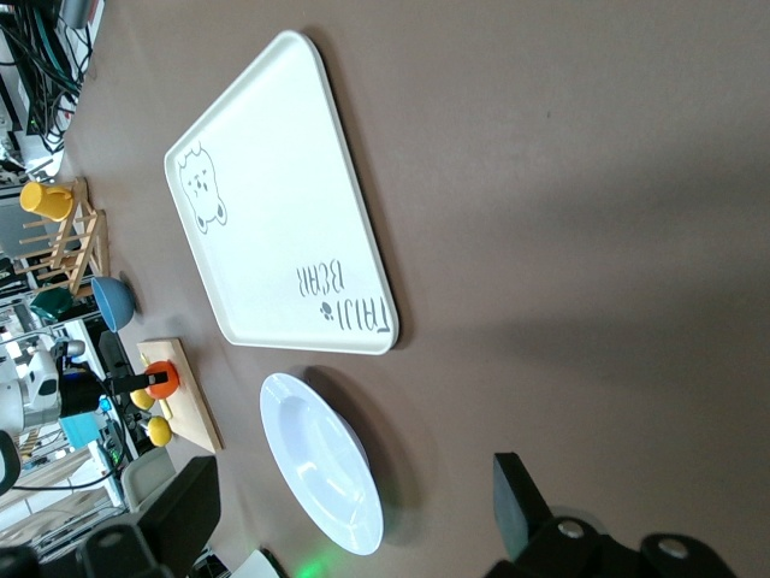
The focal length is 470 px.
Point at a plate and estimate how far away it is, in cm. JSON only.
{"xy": [317, 450], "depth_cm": 56.7}
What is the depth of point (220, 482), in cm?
103.3
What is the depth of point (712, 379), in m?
0.223
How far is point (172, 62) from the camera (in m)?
0.533
